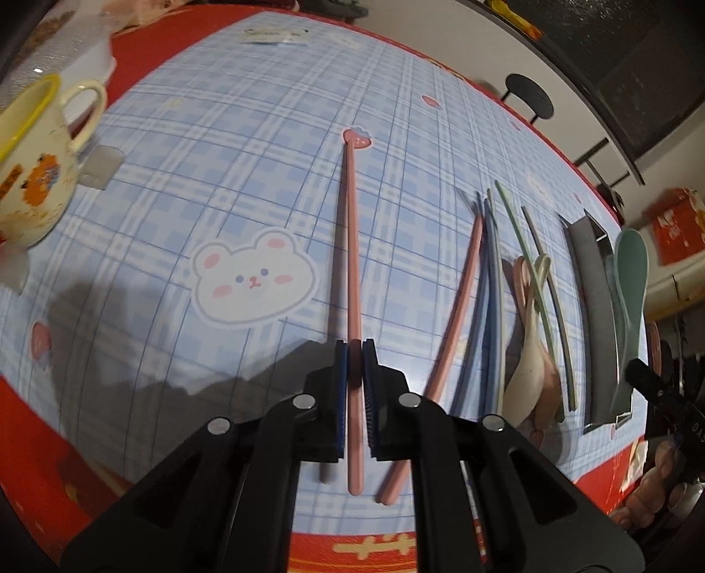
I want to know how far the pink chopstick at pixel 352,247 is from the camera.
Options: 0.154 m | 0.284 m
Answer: 0.154 m
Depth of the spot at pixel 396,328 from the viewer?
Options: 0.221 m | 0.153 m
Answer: 0.153 m
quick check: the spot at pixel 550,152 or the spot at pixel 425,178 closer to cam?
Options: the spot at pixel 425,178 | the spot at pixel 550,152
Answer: the spot at pixel 425,178
